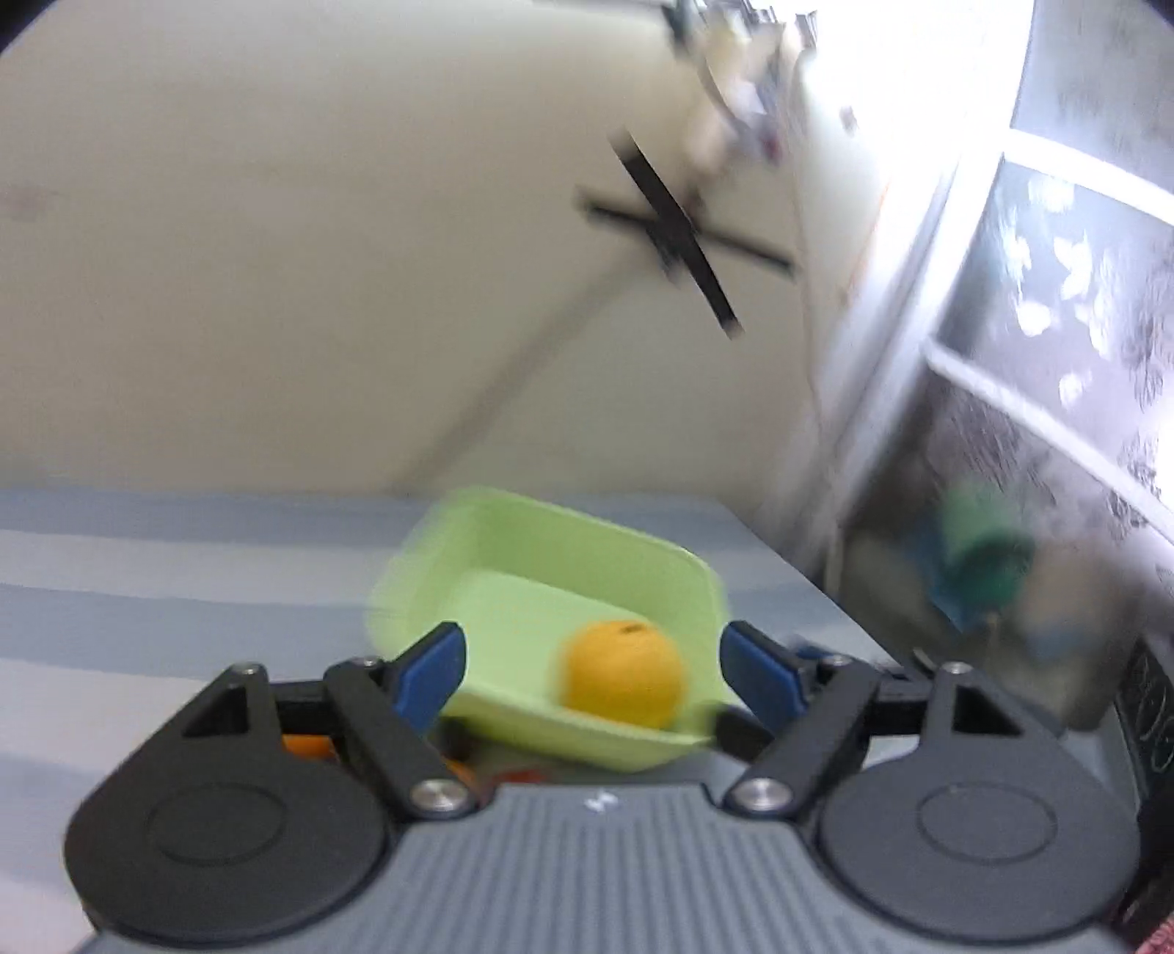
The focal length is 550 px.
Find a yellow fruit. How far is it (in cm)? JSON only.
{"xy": [621, 671], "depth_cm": 23.8}
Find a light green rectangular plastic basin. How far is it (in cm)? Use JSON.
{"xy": [523, 571], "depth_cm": 35.9}
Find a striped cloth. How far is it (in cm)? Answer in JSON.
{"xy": [144, 571], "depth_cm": 24.6}
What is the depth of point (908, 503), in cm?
53.3
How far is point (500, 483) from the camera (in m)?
0.46
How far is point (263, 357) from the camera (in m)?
0.30
